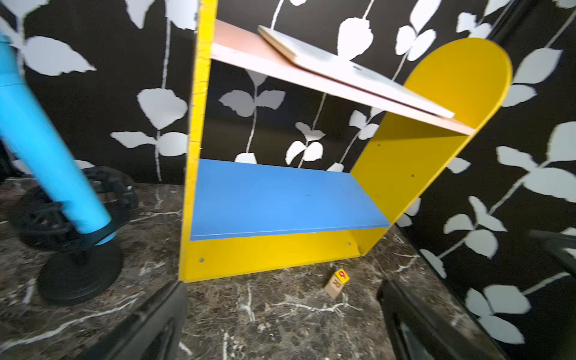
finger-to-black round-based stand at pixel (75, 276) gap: 432 millimeters
